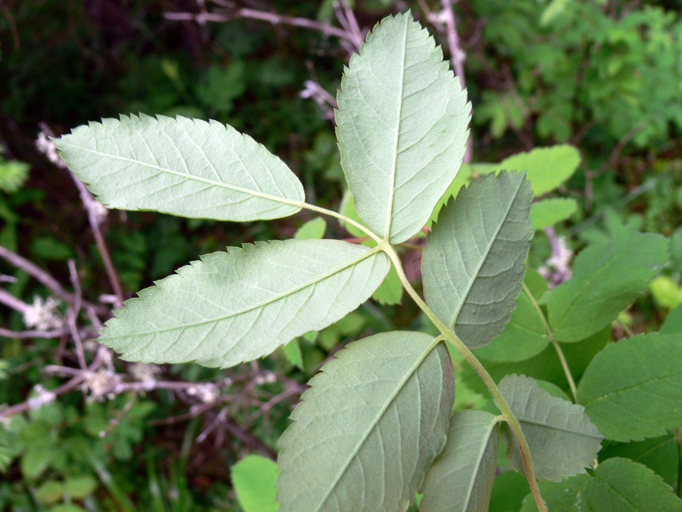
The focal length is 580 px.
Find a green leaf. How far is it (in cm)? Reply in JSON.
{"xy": [245, 301], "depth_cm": 8.1}
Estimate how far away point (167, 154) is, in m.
0.09
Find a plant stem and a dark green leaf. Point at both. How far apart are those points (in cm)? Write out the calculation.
Plant stem: pixel (556, 344), depth ≈ 11.3 cm
Dark green leaf: pixel (604, 283), depth ≈ 11.1 cm
Difference across the image ≈ 1.5 cm
Depth difference = 11.3 - 11.1 = 0.2 cm
Total distance = sqrt(difference across the image^2 + depth difference^2) = sqrt(1.5^2 + 0.2^2) = 1.5 cm
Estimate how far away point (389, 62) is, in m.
0.09
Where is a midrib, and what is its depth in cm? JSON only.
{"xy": [255, 305], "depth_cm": 8.1}
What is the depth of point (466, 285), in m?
0.09
